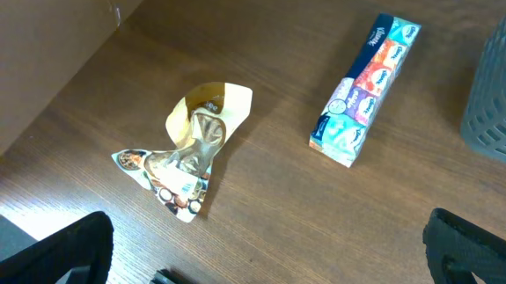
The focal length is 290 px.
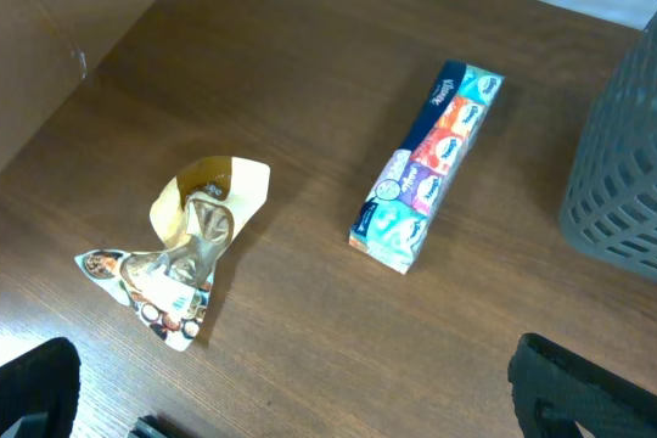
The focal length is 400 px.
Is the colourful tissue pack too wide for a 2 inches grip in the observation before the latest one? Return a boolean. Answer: True
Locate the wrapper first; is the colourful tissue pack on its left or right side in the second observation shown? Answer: Right
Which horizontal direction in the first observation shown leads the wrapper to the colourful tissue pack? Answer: Right
